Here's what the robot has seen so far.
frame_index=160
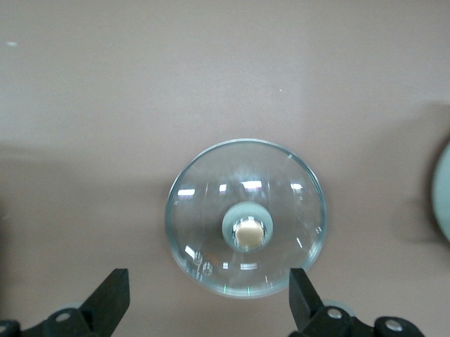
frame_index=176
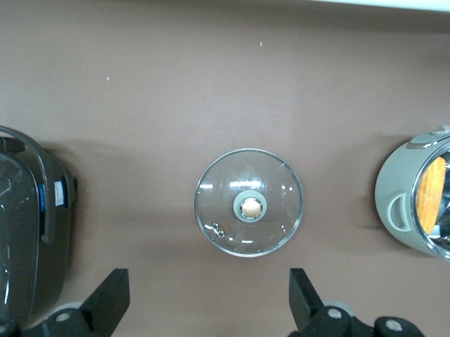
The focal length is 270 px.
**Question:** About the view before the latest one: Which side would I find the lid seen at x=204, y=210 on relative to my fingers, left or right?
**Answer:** Compared with the jaws, the lid seen at x=204, y=210 is off to the left.

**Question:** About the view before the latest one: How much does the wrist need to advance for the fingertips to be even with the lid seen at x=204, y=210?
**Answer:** For the fingertips to be even with the lid seen at x=204, y=210, the arm must advance 240 millimetres.

